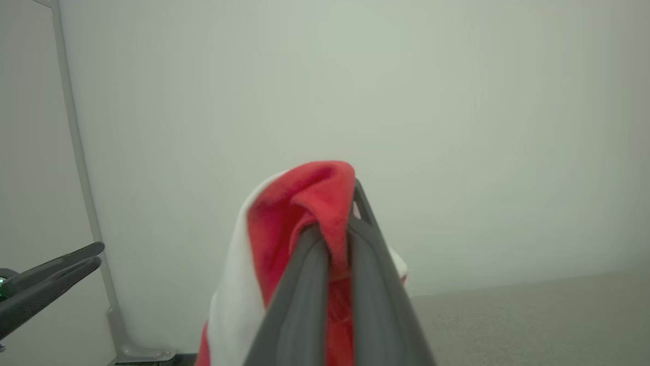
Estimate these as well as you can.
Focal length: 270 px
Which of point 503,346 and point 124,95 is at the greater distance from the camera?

point 124,95

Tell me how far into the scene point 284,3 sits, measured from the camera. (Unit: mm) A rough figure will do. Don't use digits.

seven hundred seventy-two millimetres

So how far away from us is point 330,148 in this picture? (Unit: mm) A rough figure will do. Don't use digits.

eight hundred four millimetres

